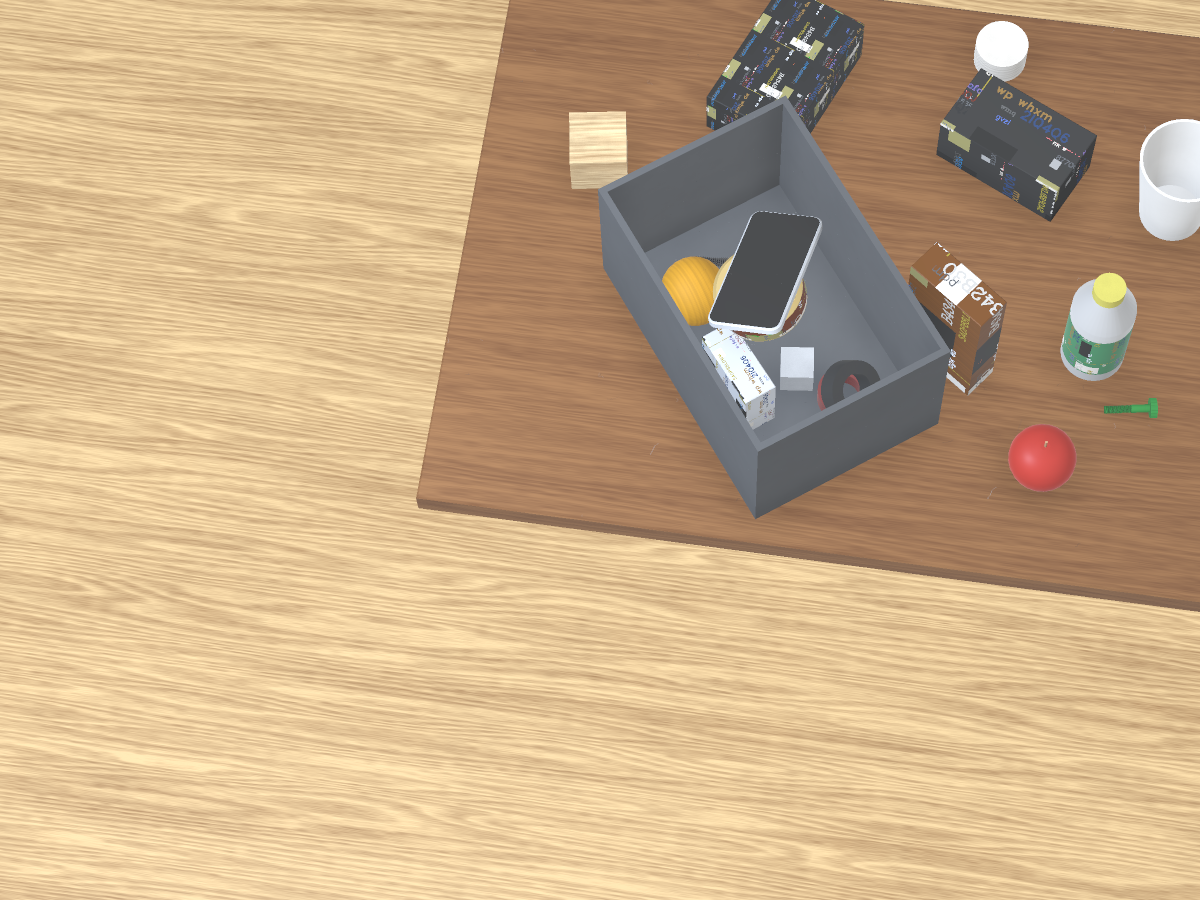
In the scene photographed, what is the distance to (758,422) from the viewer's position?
3.01 m

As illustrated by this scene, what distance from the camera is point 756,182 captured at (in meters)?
3.08

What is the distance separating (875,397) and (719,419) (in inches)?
5.93

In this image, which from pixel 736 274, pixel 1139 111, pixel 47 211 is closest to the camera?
pixel 736 274

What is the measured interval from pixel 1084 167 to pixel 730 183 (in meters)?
0.35

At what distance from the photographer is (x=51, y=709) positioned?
3931mm

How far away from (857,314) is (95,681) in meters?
1.31

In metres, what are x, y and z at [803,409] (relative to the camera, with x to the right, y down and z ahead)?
(0.194, -0.039, 3.026)

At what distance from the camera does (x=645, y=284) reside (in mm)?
2940

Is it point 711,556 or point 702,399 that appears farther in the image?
point 711,556

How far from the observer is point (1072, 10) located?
13.963 feet

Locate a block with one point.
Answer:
[597, 148]

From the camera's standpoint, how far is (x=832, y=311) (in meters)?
3.06

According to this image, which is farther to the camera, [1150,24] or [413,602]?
[1150,24]

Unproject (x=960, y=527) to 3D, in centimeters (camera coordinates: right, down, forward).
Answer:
(33.9, 7.3, 297.9)

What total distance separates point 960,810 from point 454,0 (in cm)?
130.2

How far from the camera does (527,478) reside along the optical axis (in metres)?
3.01

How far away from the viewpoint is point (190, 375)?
4096mm
